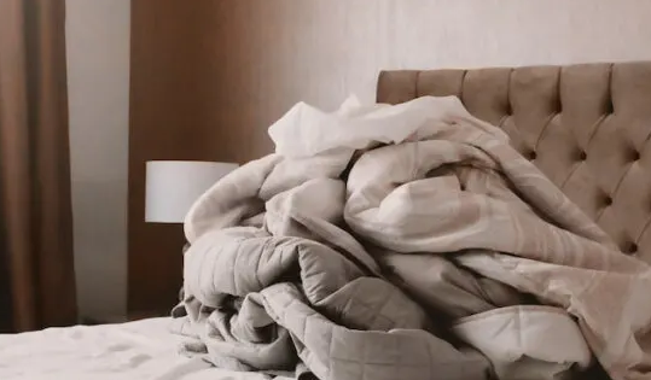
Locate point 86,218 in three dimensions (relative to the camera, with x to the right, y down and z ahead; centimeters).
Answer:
(-79, 10, 363)

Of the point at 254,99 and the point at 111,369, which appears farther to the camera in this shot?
the point at 254,99

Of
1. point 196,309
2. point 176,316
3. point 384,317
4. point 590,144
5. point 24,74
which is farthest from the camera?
point 24,74

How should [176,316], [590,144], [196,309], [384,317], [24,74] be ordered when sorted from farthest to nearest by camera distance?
1. [24,74]
2. [590,144]
3. [176,316]
4. [196,309]
5. [384,317]

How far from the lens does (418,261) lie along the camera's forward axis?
1619mm

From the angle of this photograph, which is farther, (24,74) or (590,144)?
(24,74)

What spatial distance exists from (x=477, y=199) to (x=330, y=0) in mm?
1964

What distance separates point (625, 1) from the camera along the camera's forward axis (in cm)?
291

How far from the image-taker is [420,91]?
3111 mm

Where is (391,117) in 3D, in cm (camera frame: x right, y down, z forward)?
(11, -12, 177)

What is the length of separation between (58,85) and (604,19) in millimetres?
1656

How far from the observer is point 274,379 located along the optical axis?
1.60m

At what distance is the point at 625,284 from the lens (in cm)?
160

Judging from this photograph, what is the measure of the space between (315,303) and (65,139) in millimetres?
2084

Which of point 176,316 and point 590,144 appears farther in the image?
point 590,144

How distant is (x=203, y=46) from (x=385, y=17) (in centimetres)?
76

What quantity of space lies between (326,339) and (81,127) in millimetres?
2302

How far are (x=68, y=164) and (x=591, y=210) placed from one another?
5.34 ft

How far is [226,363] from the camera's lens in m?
1.70

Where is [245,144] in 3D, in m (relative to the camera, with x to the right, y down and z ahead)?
(-0.27, -0.16, 3.73)

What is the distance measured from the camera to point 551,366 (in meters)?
1.52

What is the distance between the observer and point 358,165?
1778 millimetres

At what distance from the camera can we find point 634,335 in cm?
159
